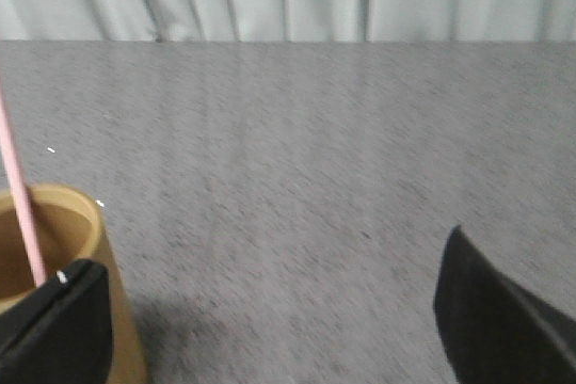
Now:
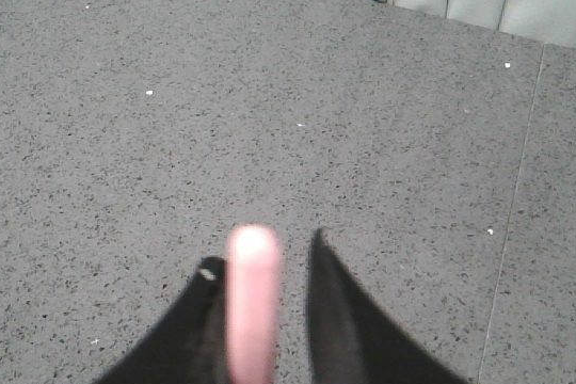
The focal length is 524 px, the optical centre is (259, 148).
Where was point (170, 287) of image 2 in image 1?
hidden
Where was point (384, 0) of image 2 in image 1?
[161, 40]
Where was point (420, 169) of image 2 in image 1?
[187, 120]
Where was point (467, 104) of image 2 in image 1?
[218, 82]
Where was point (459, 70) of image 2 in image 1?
[212, 66]
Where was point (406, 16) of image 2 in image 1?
[178, 44]
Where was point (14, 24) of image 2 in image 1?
out of view
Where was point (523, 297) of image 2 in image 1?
[247, 163]
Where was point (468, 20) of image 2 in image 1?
[218, 38]
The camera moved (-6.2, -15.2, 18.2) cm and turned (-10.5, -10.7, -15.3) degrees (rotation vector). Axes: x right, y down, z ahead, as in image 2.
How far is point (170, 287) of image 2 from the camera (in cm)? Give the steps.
Match in image 1: hidden, so can't triangulate
Estimated depth ≈ 30.5 cm
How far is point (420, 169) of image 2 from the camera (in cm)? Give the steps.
Match in image 1: (187, 120)
Lens distortion: small
Corrected for the turn = (187, 120) rotated by (10.5, 10.7, 15.3) degrees = (307, 18)
Disparity in y = 18 - 169 = -151 px
Pixels from centre = 18 - 148 = -130 px
Depth = (focal length * move down - pixels from centre * move ahead) / disparity = (524 * (-15.2) - (-130) * 18.2) / (-151) = (-7964.8 - (-2366)) / (-151) = -5598.8 / (-151) = 37.1 cm
